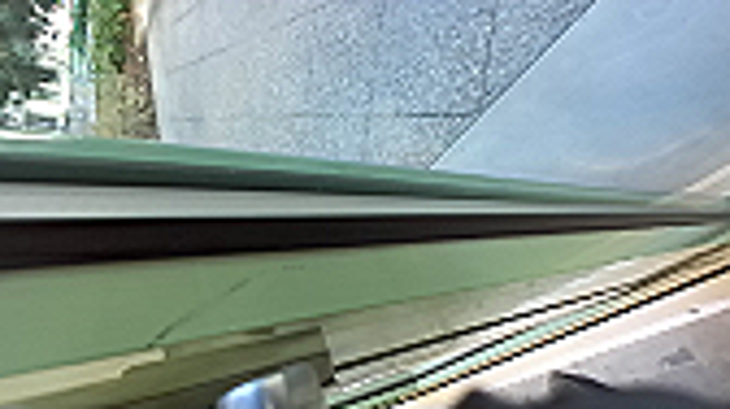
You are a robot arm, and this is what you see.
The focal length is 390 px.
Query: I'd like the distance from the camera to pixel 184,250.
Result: Approximately 15.3 cm.
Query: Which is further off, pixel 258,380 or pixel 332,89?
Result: Pixel 332,89.
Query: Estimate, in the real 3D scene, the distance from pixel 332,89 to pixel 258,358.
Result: Approximately 156.2 cm.
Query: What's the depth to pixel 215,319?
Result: Approximately 18.0 cm.
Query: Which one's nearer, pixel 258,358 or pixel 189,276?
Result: Pixel 189,276.
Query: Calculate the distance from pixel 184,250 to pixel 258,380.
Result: Approximately 6.6 cm.
